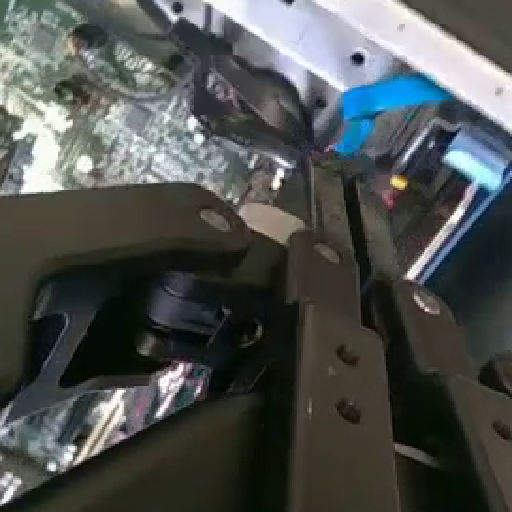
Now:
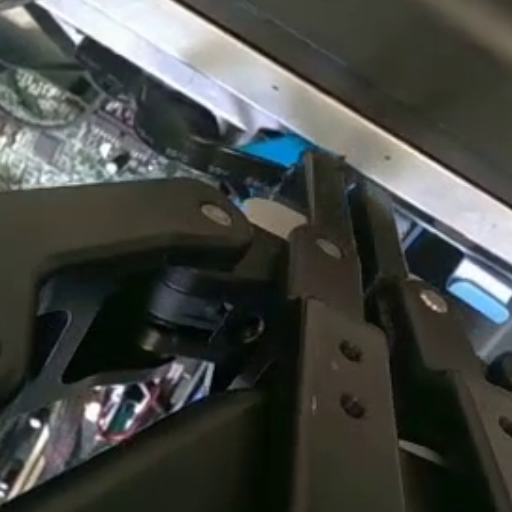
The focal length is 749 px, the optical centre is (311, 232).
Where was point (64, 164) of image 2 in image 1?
[153, 136]
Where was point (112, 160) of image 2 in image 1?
[199, 132]
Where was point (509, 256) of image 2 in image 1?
out of view
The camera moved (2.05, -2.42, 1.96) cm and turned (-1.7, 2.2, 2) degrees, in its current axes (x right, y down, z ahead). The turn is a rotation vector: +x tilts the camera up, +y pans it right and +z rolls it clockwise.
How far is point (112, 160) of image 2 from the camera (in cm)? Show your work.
Same point in image 1: (199, 132)
Lens distortion: small
Without the rotation = (199, 132) rotated by (1.7, -2.2, -2) degrees = (165, 113)
Shift in x = 165 - 112 = 53 px
Pixels from centre = 165 - 311 = -146 px
Depth = (focal length * move right - pixels from centre * move ahead) / shift = (749 * 2.05 - (-146) * 1.96) / 53 = (1535.45 - (-286.16)) / 53 = 1821.61 / 53 = 34.4 cm
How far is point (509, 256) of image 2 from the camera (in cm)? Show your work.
Same point in image 1: out of view, so can't triangulate
Depth by eye: about 16.6 cm
